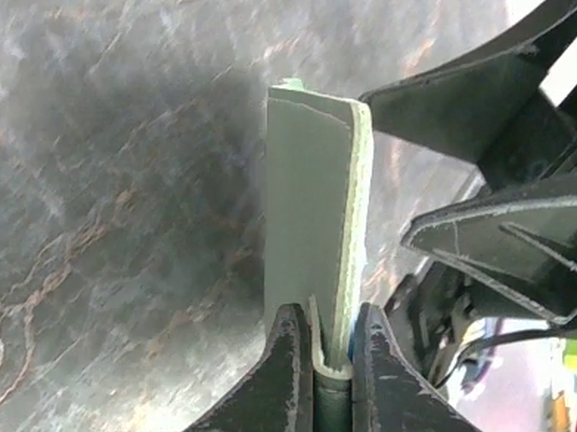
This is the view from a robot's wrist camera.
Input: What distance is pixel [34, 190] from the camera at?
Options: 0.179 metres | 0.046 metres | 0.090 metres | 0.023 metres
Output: 0.179 metres
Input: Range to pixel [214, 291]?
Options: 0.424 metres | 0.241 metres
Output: 0.241 metres
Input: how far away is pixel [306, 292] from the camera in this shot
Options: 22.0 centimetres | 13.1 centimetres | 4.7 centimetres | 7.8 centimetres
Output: 13.1 centimetres
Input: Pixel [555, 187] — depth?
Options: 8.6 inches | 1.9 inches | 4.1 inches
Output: 8.6 inches
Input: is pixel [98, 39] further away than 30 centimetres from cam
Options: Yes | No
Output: No
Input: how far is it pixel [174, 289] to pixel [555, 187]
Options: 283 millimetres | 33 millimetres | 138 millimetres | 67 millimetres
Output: 138 millimetres
